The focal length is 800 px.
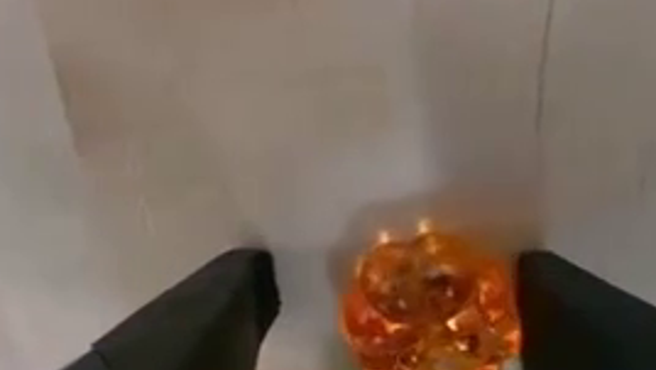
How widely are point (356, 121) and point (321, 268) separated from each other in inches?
0.82

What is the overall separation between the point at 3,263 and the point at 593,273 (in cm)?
7.7

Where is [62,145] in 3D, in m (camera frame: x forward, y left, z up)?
(0.096, 0.032, 0.005)

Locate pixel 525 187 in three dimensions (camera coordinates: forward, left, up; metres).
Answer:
(0.100, -0.025, 0.000)

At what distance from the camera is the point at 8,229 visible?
3.97 inches

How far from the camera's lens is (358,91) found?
0.094 m

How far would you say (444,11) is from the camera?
0.090 m

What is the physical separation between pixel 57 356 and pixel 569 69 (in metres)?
0.077

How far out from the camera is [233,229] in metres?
0.102

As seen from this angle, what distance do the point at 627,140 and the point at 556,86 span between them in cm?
1.2

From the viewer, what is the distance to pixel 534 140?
0.097 metres

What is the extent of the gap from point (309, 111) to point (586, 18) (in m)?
0.034

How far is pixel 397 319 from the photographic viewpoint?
0.334 feet

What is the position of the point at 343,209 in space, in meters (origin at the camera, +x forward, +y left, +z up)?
(0.101, -0.002, -0.003)

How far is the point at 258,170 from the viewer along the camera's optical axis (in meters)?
0.098

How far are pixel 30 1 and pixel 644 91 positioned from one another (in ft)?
0.239

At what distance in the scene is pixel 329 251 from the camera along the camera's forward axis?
10.3cm

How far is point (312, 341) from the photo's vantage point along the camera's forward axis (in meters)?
0.107
